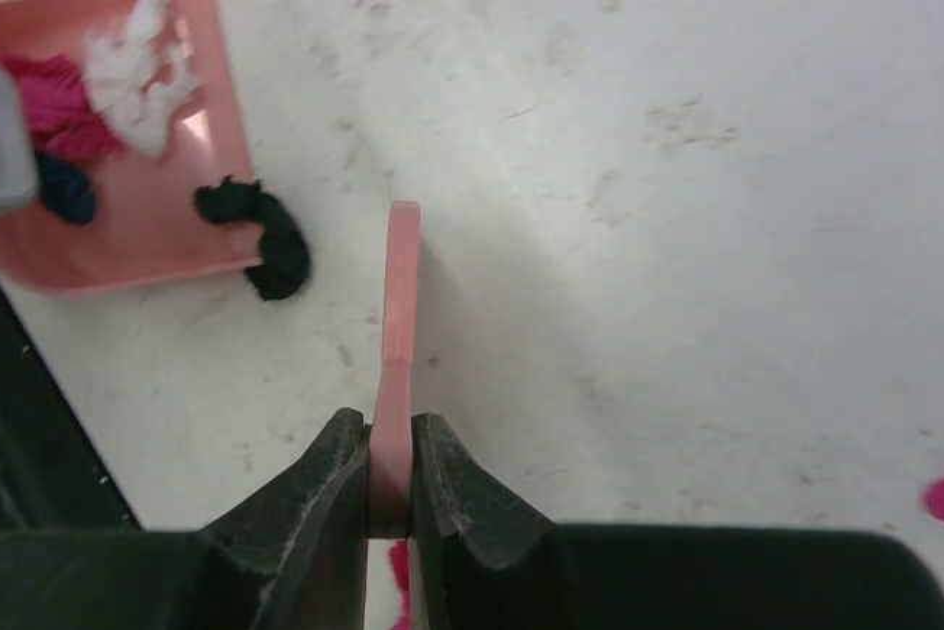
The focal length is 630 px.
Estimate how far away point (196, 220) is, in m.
0.324
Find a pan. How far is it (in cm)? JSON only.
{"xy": [139, 190], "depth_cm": 32.8}
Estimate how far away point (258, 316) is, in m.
0.328
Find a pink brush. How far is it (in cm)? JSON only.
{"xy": [403, 326], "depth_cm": 18.6}
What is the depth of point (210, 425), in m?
0.341
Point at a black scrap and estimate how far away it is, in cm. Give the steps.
Position in the image: (268, 249)
Opposite edges: (222, 182), (300, 289)
Apparent size = √((300 − 222)² + (289 − 182)²) = 132 px
Real size ≈ 6.5 cm
Distance from the camera = focal length × real size ÷ apparent size = 630 × 6.5 ÷ 132 = 31.0 cm
